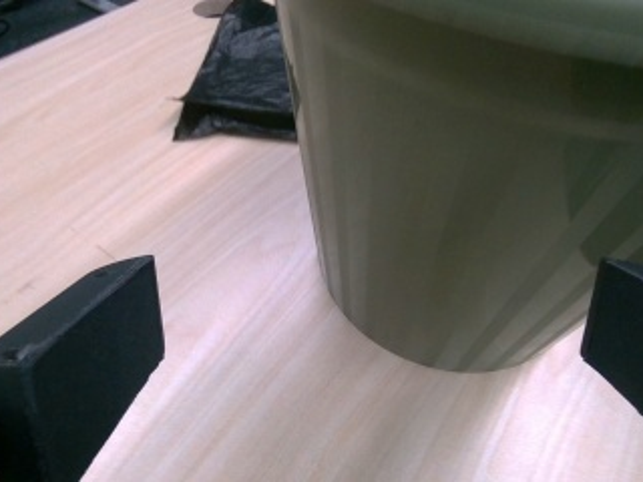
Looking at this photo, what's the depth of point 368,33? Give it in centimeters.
I'd say 9.9 centimeters.
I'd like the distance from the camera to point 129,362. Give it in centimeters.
Depth: 7.4 centimeters.
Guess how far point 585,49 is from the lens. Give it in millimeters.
Depth: 77 millimeters.
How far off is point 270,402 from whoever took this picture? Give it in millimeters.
Roughly 221 millimeters from the viewpoint.
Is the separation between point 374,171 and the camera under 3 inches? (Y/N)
N
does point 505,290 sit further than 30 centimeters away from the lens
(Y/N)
N
